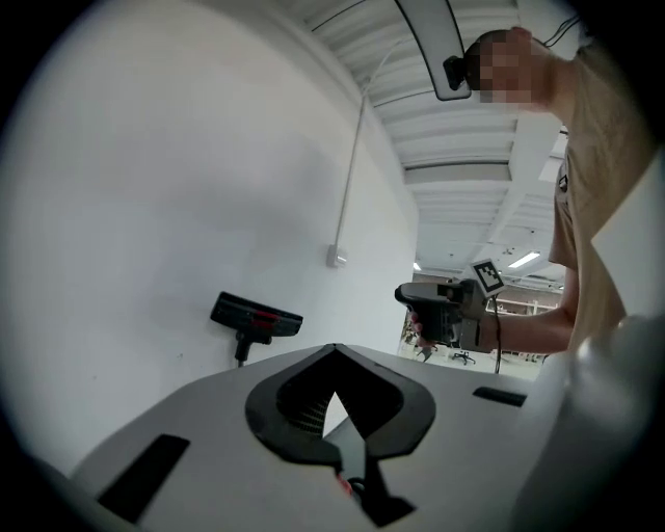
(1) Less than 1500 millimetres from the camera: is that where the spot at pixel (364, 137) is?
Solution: Yes.
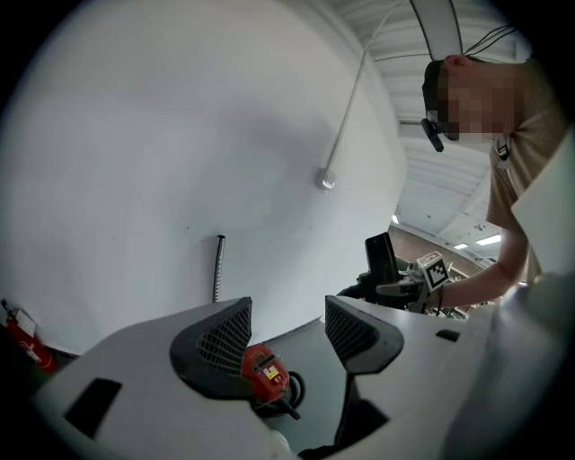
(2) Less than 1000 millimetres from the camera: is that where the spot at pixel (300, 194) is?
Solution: Yes.
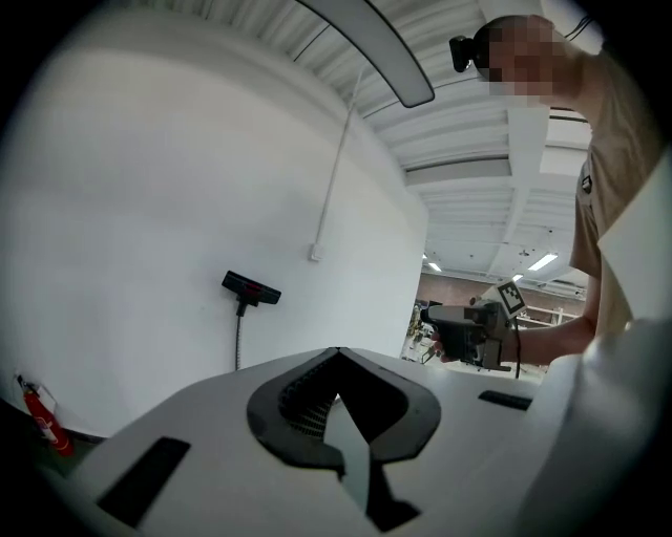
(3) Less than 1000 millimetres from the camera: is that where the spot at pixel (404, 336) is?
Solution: No.
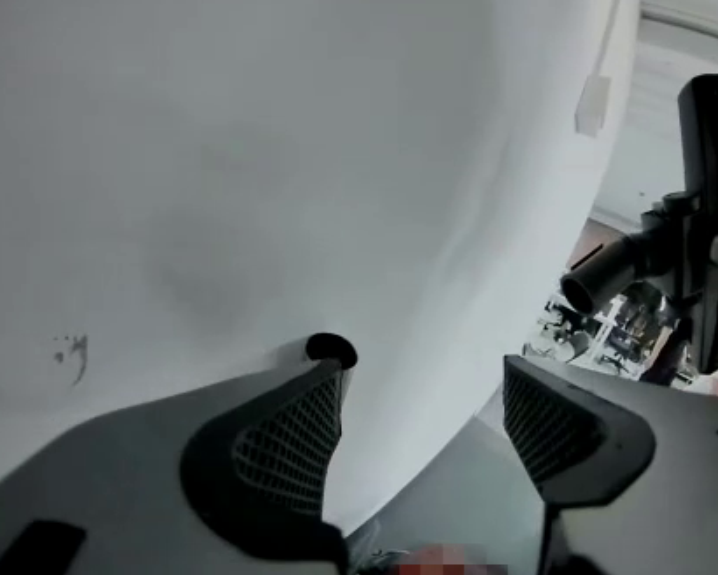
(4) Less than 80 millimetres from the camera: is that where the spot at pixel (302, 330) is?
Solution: No.
